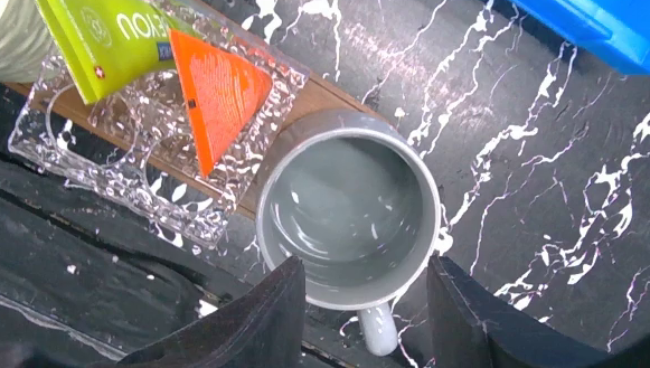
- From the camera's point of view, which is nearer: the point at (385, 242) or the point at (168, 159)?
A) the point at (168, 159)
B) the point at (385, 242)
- A)
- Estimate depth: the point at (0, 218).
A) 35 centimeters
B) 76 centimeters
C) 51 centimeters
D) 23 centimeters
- A)
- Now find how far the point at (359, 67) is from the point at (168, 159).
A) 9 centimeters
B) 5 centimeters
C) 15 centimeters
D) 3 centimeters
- C)
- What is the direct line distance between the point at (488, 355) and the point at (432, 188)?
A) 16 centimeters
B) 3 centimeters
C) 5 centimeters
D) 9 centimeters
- A)
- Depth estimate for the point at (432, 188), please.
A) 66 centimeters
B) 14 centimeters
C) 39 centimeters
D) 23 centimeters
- D)
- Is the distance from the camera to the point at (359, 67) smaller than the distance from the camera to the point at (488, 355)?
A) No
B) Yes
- A)
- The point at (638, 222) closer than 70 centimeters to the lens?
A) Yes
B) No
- A)
